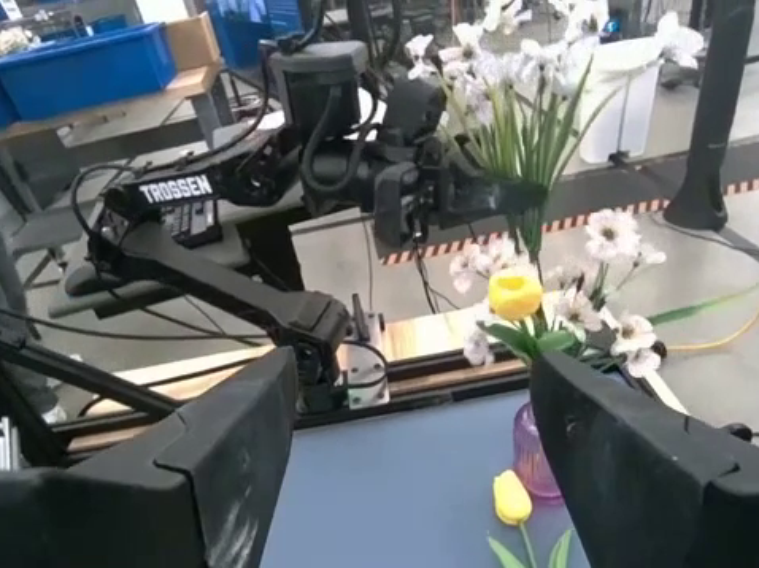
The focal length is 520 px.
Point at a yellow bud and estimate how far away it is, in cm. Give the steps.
Location: (513, 295)
Edge pixels: (488, 297), (542, 297)
Apparent size = 542 - 488 = 54 px
Physical size ≈ 3.3 cm
Depth = focal length · physical size / apparent size = 520 · 3.3 / 54 = 31.8 cm
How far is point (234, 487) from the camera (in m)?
0.071
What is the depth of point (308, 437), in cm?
63.9
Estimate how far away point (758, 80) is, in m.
3.702
